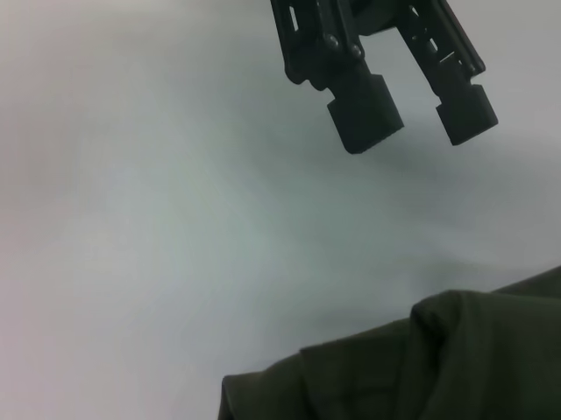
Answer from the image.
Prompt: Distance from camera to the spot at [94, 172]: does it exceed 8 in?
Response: Yes

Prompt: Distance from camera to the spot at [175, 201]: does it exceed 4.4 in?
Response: Yes

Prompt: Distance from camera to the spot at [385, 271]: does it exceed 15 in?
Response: No

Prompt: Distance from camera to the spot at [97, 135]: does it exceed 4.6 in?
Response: Yes

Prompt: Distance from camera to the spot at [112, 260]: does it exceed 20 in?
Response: No

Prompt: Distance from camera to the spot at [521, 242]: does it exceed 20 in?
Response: No

